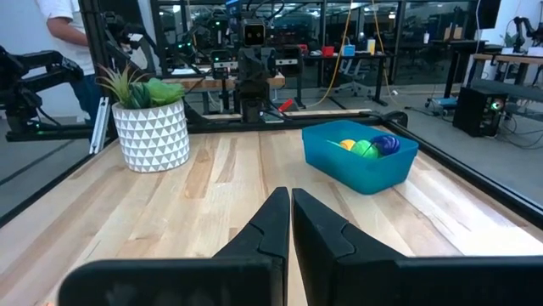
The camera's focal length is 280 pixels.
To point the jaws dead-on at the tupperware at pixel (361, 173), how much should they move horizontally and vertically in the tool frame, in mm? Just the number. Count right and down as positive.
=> (+130, +127)
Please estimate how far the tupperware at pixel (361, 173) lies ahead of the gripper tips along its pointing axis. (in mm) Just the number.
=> 297
